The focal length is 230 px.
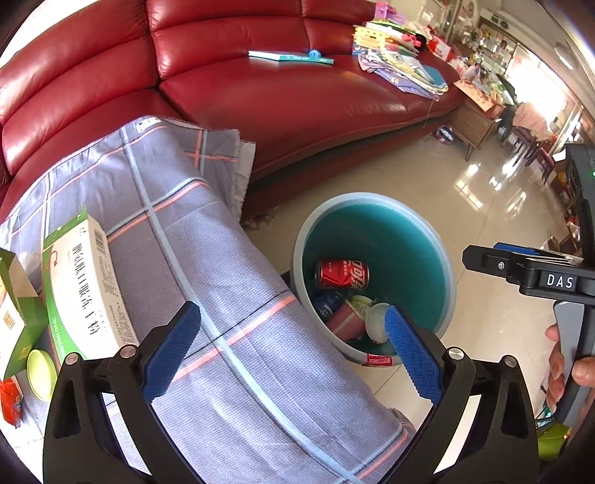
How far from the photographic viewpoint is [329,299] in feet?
1.396

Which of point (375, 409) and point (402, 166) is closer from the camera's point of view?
point (375, 409)

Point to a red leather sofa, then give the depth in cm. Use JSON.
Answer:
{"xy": [278, 93], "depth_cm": 49.3}

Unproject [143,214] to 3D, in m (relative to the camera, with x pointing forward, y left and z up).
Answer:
(0.200, 0.152, 0.029)

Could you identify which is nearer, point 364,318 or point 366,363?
point 366,363

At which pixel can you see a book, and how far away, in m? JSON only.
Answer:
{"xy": [289, 57], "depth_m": 0.613}

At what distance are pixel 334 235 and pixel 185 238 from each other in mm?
235

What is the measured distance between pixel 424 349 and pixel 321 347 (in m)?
0.102

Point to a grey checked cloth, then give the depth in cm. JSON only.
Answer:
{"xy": [209, 260], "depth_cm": 18.3}

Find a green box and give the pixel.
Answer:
(19, 316)

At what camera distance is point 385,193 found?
94.3cm

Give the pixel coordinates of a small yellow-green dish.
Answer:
[38, 371]

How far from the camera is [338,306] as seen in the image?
1.378ft

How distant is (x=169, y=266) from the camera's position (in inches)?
6.98

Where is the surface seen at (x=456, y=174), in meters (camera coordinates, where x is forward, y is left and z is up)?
(1.169, -1.102, 0.448)

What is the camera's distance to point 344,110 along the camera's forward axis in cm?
53.4

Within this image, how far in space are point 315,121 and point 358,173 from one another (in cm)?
55.4

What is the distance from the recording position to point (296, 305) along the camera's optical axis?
0.585 ft

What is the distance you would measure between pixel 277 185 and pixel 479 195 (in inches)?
55.11

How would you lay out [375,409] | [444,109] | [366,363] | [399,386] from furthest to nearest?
[444,109], [399,386], [366,363], [375,409]

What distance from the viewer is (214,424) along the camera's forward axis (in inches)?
4.70

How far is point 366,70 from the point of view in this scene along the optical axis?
75.0cm
